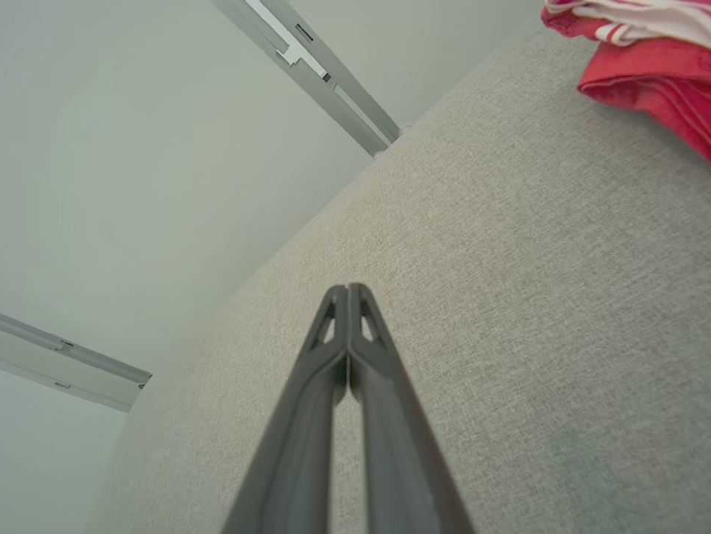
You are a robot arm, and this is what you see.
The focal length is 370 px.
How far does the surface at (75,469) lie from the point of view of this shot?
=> The surface at (75,469) appears at a camera distance of 847 mm.
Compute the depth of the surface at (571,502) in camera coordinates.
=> The distance between the lens and the surface at (571,502) is 141 mm.
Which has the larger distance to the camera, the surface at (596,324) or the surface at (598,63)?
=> Of the surface at (596,324) and the surface at (598,63), the more remote from the camera is the surface at (598,63).
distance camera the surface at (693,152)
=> The camera sees the surface at (693,152) at a depth of 170 mm.
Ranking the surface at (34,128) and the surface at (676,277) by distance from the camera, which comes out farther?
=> For the surface at (34,128) versus the surface at (676,277), the deeper object is the surface at (34,128).
